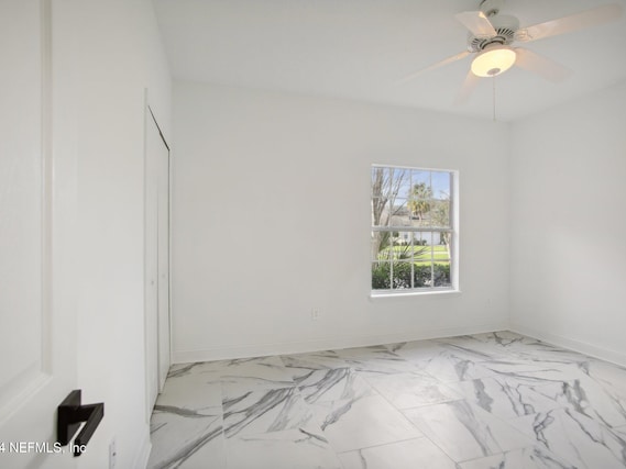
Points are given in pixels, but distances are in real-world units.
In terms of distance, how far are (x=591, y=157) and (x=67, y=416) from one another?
4.42 meters

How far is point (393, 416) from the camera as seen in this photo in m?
2.16

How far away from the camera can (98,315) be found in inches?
45.4

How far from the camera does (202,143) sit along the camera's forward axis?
3.14 m

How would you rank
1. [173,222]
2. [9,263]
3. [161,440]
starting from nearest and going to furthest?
[9,263] → [161,440] → [173,222]

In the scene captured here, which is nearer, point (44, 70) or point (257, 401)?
point (44, 70)

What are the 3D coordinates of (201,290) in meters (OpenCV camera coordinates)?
(-1.07, 0.54, 3.13)

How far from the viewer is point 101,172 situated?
119 centimetres

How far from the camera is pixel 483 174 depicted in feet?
13.3

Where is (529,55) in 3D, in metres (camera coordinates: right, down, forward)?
(1.39, -1.15, 2.06)

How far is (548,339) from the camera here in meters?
3.67

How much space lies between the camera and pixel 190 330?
310cm

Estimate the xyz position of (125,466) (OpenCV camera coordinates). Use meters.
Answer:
(-0.83, 1.04, 1.46)

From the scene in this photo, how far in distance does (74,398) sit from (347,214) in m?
3.09

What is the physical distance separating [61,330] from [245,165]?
2795 mm

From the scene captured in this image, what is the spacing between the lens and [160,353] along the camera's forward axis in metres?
2.49

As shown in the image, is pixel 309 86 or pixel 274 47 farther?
pixel 309 86

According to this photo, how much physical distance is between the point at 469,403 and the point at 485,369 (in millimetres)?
730

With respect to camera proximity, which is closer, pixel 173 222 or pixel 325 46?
pixel 325 46

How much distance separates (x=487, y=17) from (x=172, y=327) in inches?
136

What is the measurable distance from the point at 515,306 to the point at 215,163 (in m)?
4.00

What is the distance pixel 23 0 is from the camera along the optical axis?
495 mm

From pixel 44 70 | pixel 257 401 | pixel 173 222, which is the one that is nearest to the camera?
pixel 44 70
